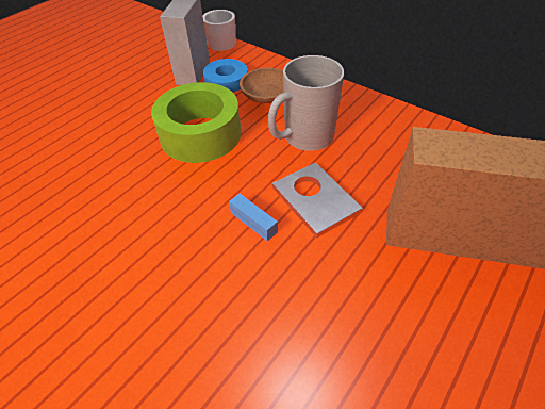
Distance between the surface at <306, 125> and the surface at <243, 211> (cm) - 14.5 centimetres
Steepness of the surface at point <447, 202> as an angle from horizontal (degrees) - 90 degrees
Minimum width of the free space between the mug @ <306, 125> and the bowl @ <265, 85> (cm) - 3.6 centimetres
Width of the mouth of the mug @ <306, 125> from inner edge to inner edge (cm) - 6.9 centimetres
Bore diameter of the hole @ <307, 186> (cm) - 3.3 centimetres
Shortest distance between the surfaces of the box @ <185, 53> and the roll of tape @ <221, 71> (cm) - 0.7 centimetres
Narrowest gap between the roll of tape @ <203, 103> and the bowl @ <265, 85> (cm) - 3.2 centimetres
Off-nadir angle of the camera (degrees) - 40 degrees
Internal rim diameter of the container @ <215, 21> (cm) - 4.8 centimetres
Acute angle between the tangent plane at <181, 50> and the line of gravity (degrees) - 0 degrees
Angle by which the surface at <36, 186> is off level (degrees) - 0 degrees
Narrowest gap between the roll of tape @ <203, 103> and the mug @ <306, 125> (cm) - 4.9 centimetres
